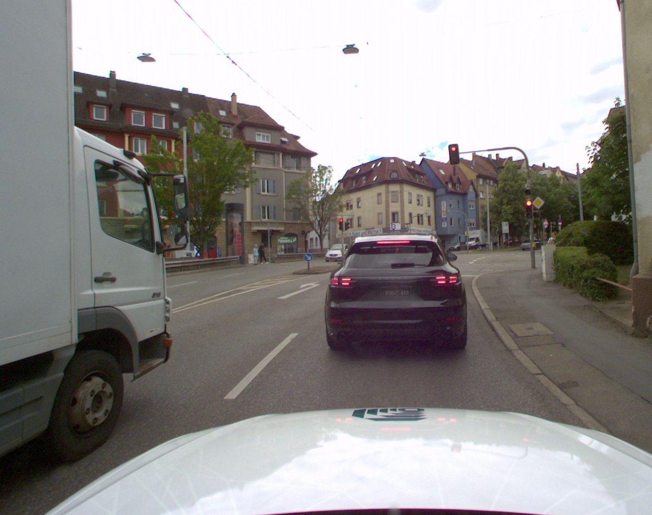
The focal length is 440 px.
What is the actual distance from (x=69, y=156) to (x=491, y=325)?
21.2 feet

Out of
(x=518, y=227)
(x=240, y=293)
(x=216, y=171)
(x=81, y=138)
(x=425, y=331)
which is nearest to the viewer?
(x=81, y=138)

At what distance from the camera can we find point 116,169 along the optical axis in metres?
3.77

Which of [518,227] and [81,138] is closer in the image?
[81,138]

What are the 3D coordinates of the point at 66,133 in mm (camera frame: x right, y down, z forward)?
(-1875, -908, 3496)

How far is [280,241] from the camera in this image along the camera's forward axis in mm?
45936

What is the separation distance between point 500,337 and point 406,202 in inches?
2524

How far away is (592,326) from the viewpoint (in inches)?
252

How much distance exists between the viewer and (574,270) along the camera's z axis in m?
9.04

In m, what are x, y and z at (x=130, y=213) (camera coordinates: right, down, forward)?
(-1.73, -0.40, 4.25)

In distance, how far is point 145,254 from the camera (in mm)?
4376

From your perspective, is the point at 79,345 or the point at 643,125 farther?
the point at 643,125

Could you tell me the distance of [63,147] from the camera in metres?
3.40

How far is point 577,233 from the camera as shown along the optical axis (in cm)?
1459

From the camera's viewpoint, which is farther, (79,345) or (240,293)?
(240,293)

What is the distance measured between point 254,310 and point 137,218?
240 inches

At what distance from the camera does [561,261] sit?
1035 cm

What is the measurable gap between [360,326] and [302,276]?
1461 centimetres

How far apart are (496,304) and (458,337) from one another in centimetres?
393

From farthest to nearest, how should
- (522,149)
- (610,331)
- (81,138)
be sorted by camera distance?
(522,149) → (610,331) → (81,138)

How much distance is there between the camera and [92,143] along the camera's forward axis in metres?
3.82

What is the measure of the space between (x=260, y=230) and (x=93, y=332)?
52.6m

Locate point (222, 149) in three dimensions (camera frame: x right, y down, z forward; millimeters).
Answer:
(-7092, -7553, 32215)
